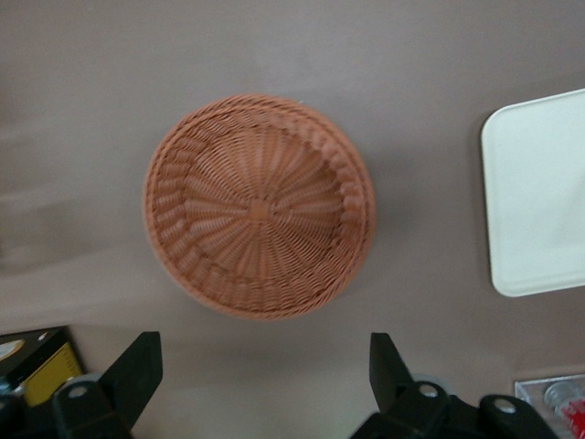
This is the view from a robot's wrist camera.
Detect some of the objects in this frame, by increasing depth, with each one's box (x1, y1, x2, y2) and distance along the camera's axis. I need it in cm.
white rectangular tray: [482, 89, 585, 296], 45.1 cm
brown wicker basket: [144, 94, 375, 320], 48.5 cm
black and yellow box: [0, 327, 83, 407], 51.0 cm

